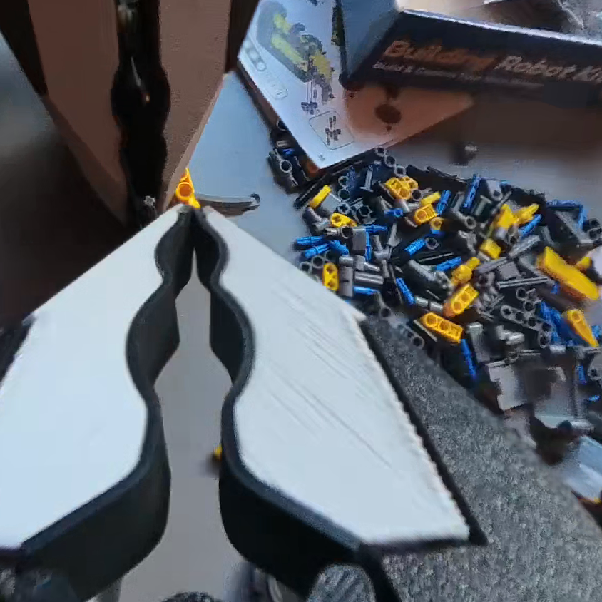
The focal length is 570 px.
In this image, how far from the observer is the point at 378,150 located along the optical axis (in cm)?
33.8

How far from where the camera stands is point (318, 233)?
0.317 m

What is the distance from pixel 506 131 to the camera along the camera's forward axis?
0.382 meters

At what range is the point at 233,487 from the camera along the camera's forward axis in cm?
7.3

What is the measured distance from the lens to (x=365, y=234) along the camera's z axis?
1.050 ft

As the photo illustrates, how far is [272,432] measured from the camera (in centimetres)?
7.8

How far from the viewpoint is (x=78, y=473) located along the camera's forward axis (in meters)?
0.068
